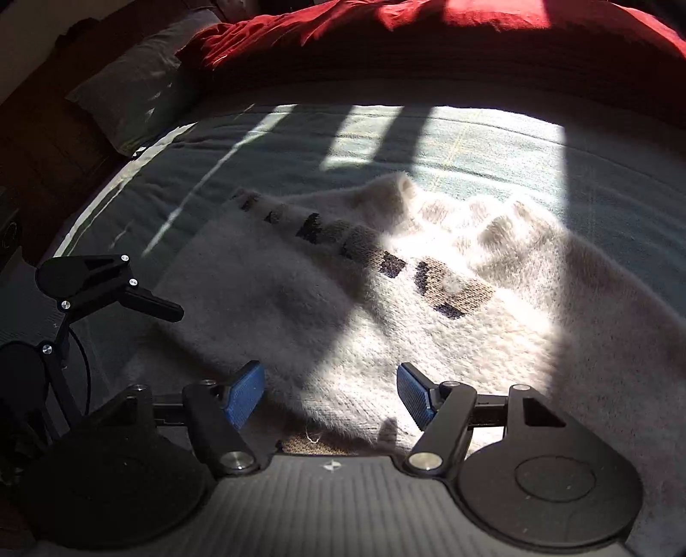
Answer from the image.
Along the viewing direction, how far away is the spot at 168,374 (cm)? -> Approx. 25.7cm
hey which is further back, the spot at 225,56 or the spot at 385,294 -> The spot at 225,56
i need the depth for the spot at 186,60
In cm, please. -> Approx. 81.1cm
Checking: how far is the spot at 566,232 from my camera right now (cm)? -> Approx. 18.7cm
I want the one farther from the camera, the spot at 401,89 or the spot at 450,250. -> The spot at 401,89
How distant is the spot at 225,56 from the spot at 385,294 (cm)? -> Approx. 97.1cm
